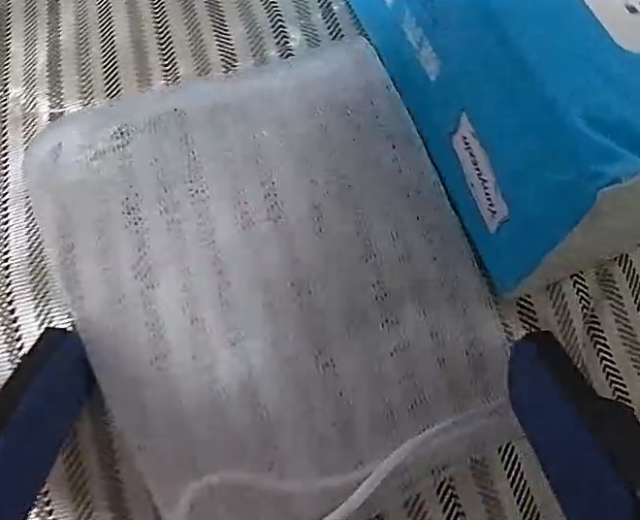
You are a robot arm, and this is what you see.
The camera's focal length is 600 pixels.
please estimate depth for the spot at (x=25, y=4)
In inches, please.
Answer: approximately 6.0 inches
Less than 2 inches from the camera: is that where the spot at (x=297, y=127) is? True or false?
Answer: false
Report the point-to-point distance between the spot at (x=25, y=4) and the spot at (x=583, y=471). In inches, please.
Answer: approximately 7.2 inches
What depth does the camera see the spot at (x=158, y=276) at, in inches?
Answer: approximately 5.0 inches
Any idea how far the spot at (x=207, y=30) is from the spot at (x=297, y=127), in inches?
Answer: approximately 1.6 inches
